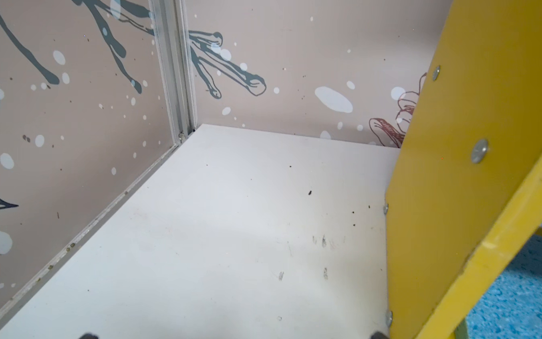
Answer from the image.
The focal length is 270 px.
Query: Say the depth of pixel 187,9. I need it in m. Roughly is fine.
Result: approximately 0.45 metres
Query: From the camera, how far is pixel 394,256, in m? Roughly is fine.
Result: approximately 0.24 metres
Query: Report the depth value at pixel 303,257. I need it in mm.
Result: approximately 259 millimetres
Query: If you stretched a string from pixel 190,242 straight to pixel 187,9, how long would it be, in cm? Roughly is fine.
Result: approximately 37 centimetres
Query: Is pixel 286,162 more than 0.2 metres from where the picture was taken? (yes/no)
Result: yes
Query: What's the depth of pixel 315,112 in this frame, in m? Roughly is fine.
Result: approximately 0.48 metres
